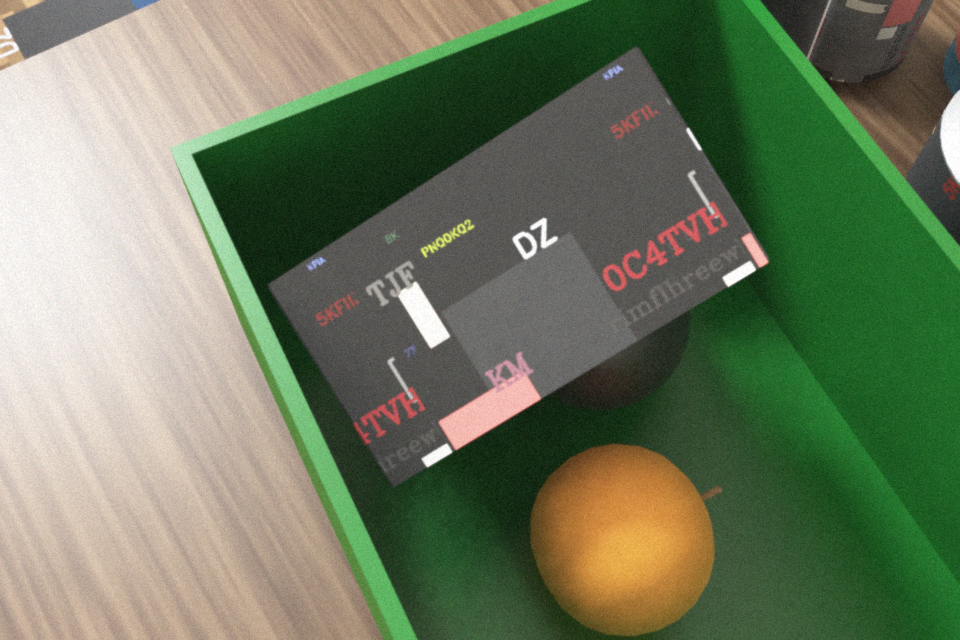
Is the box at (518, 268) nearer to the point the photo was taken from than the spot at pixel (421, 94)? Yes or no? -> yes
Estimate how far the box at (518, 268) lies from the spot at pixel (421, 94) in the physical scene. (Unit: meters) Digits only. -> 0.090
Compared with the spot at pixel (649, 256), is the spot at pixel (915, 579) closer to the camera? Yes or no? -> no
